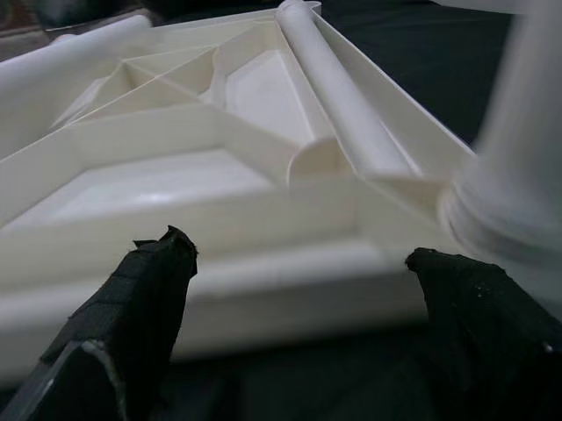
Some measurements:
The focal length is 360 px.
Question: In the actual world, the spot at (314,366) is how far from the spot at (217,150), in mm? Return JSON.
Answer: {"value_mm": 169}

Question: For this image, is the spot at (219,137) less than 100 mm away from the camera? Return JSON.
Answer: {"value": false}

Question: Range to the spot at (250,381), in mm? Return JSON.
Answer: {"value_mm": 129}

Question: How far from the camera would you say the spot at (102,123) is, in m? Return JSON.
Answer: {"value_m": 0.243}

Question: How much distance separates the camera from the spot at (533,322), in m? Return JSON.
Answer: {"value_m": 0.062}

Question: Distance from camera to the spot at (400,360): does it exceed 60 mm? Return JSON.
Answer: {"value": true}

